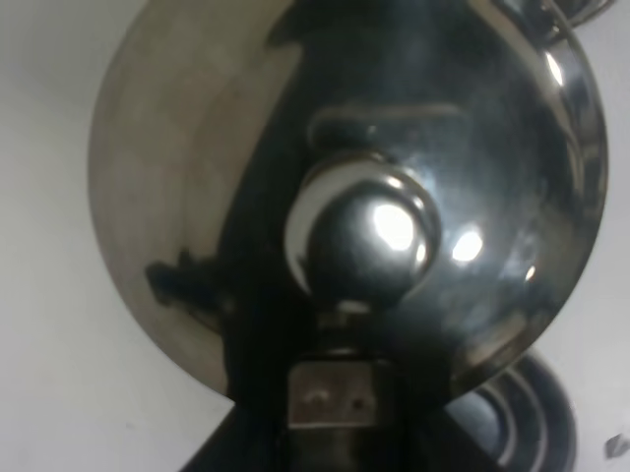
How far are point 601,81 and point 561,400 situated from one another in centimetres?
12.3

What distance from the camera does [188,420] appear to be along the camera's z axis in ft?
0.895

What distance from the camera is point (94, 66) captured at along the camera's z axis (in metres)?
0.270

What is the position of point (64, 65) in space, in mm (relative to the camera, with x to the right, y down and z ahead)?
(-112, -75, 273)

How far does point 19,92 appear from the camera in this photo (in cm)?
28.1

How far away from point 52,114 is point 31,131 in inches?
0.55

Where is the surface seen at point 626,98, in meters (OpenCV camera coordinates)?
(0.120, -0.051, 0.231)

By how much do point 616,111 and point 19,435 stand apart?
0.305 m

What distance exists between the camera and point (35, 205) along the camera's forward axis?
0.284 m

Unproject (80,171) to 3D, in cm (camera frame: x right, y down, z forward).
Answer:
(-10.7, -2.7, 27.6)

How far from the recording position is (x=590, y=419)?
23.7 cm

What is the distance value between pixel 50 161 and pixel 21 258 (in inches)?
1.93

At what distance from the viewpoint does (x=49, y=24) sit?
10.80 inches

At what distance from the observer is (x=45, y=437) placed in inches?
11.53

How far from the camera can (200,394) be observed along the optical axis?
0.271 metres

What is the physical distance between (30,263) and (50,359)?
4.7 cm

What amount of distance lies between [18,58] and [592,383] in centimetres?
28.6

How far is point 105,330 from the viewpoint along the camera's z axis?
282 mm
